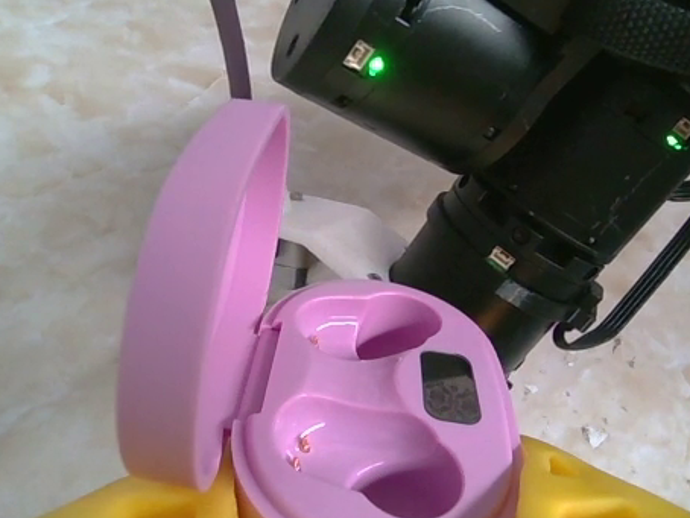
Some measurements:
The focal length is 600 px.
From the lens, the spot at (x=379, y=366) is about 3.6 in away.
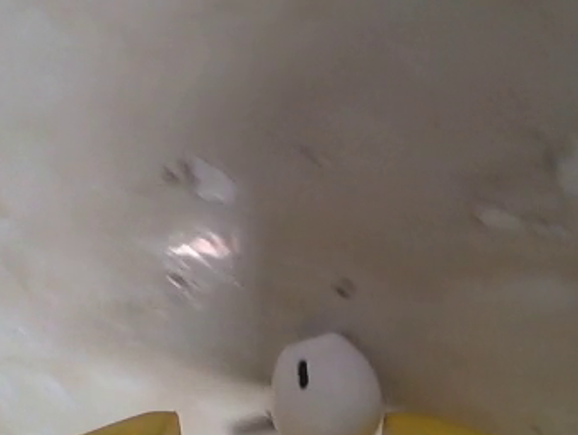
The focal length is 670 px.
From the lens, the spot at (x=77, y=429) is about 4.8 in away.
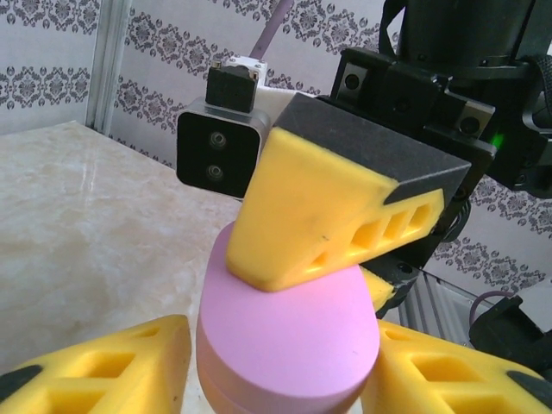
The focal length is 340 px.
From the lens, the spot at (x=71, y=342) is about 12.0 in away.
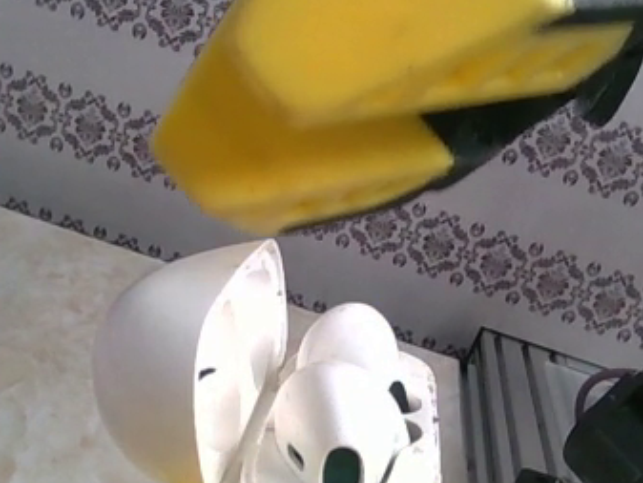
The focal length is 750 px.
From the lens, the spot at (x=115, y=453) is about 18.3 in away.
